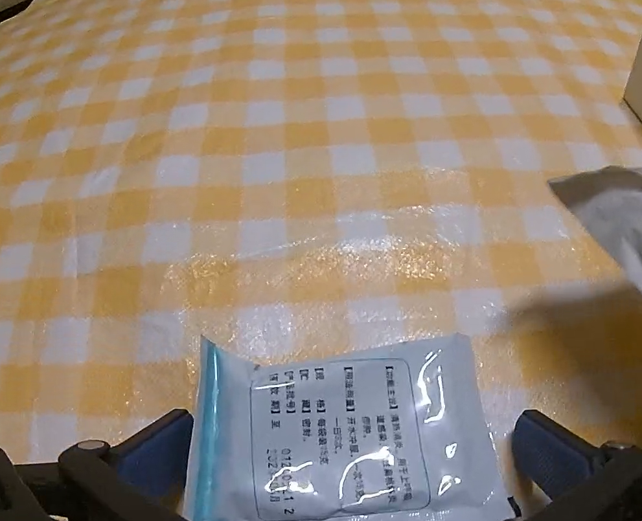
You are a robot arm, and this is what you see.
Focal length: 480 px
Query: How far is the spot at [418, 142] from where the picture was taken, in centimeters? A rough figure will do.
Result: 22 cm
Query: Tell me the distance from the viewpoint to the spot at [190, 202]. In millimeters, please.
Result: 202 mm
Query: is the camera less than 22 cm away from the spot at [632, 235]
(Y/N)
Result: Y
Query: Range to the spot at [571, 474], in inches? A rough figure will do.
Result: 4 in
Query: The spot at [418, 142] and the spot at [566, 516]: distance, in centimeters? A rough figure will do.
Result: 19 cm
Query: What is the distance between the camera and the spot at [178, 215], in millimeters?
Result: 198 mm
